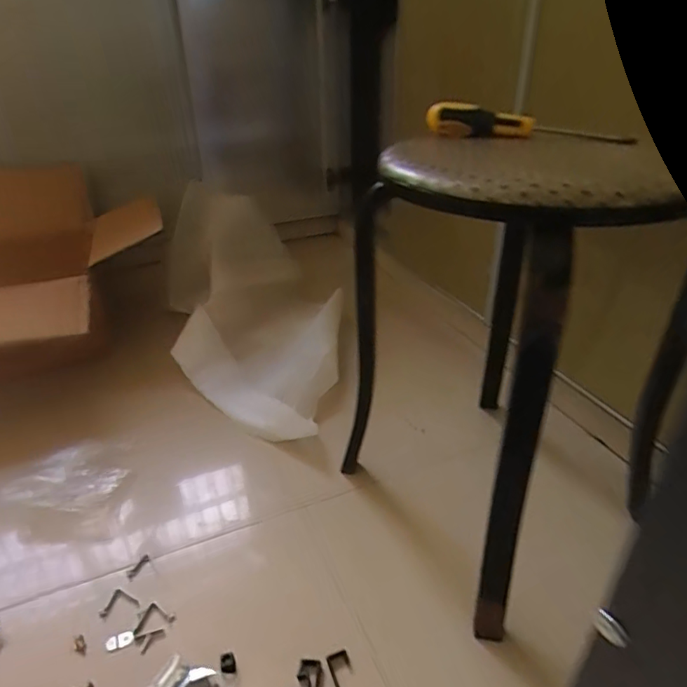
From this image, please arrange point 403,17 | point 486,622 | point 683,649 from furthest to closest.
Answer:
point 403,17, point 486,622, point 683,649

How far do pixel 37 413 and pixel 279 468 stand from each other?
49.9cm

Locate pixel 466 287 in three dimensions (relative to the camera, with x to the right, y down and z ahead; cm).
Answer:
(39.2, -17.8, 164.4)

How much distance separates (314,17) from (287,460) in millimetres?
1183

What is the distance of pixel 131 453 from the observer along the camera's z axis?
0.802 metres

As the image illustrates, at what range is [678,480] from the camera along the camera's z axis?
46.3 cm

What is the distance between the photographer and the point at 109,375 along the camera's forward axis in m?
0.943

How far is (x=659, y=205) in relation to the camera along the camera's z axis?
0.370 metres

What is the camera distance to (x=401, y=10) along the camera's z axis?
1101mm

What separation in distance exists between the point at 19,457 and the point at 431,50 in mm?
1272

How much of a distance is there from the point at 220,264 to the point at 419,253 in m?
0.633

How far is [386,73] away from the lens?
4.293ft

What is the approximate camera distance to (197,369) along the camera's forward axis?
38.14 inches

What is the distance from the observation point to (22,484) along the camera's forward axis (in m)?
0.711

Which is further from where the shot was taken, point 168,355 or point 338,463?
point 168,355

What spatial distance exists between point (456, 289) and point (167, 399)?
3.343ft

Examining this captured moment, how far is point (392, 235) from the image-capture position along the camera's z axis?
57.54 inches

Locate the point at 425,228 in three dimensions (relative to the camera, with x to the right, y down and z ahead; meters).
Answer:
(0.236, -0.329, 1.478)

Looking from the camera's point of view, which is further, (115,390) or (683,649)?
(115,390)

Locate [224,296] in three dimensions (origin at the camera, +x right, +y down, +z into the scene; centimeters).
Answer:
(-26.2, -10.3, 113.5)

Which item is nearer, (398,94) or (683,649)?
(683,649)

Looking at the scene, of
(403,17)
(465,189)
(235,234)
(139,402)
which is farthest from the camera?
(235,234)

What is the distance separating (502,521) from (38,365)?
2.697 feet
